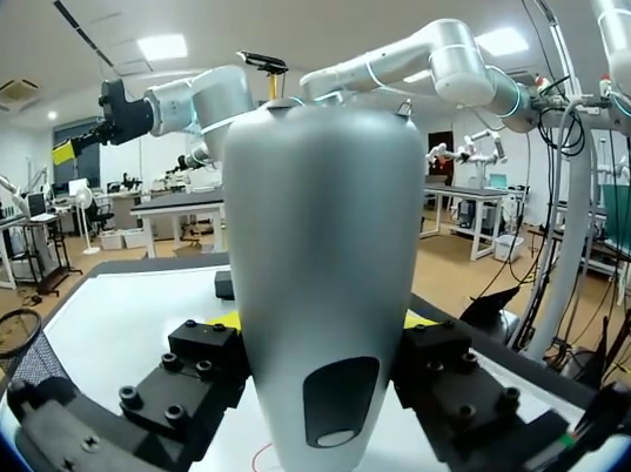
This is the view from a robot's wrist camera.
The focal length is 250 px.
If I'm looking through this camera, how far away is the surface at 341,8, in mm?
1670 millimetres.

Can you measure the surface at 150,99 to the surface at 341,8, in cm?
248.2 centimetres.

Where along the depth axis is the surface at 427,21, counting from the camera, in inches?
66.2 inches.

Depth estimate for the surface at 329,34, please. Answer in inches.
87.8 inches.

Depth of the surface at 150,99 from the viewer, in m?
0.303 metres.

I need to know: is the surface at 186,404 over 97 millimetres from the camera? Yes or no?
No.

